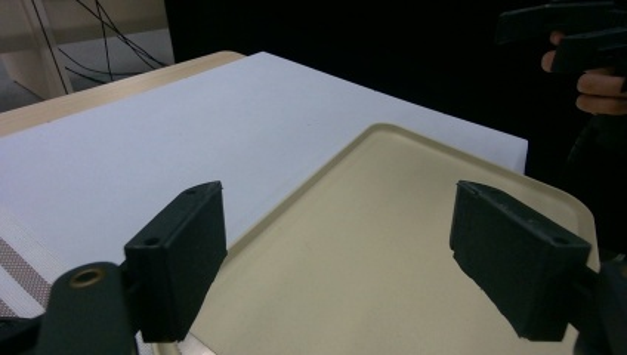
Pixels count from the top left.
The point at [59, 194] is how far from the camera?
28.1cm.
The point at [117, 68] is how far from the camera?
177.0cm.
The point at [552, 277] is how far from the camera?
6.4cm.
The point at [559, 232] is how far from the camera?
6.7cm.
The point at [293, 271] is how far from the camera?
25.2cm.
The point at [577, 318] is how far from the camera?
6.3cm.
